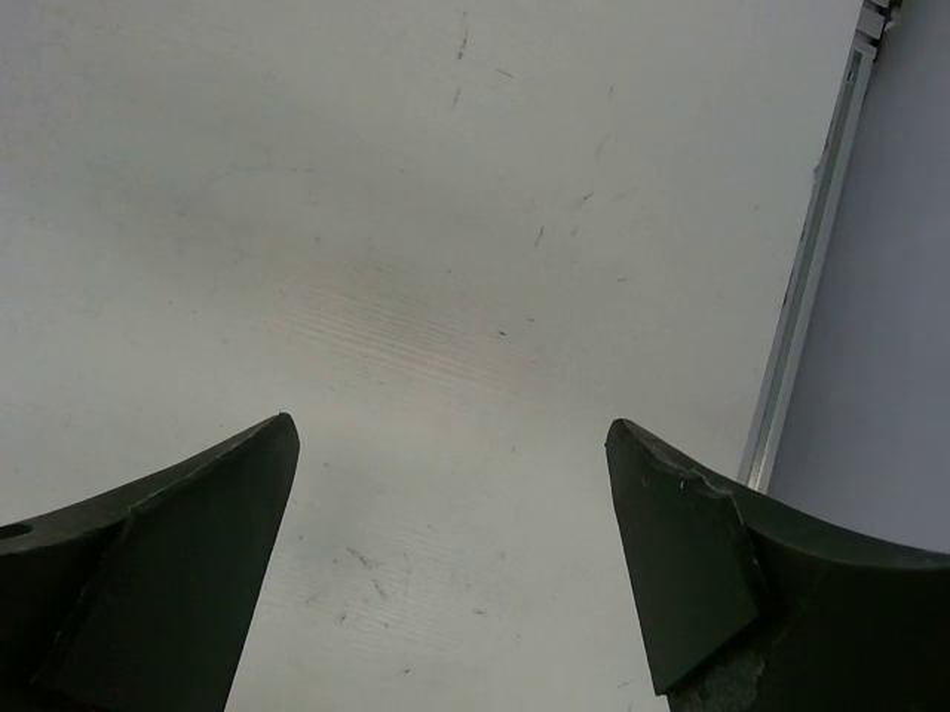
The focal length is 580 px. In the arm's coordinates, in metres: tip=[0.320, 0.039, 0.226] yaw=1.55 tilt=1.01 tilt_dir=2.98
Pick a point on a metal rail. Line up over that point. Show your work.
Metal rail: pixel (809, 297)
Going straight down, the gripper lands at: (391, 427)
Gap right in the picture: about 0.315 m
Gap up in the picture: about 0.101 m
Picture right, in the arm's axes = (cos(yaw), sin(yaw)) = (cos(1.55), sin(1.55)) = (0.021, 1.000)
Picture up, in the arm's axes = (-sin(yaw), cos(yaw)) = (-1.000, 0.021)
Move = gap right * picture right + gap up * picture up = 0.315 * (0.021, 1.000) + 0.101 * (-1.000, 0.021) = (-0.094, 0.317) m
New position = tip + move = (0.320, 0.039) + (-0.094, 0.317) = (0.226, 0.356) m
Length of the move = sqrt((-0.094)^2 + 0.317^2) = 0.331 m
Already lined up (within 0.02 m)? 0.331 >= 0.02, so no
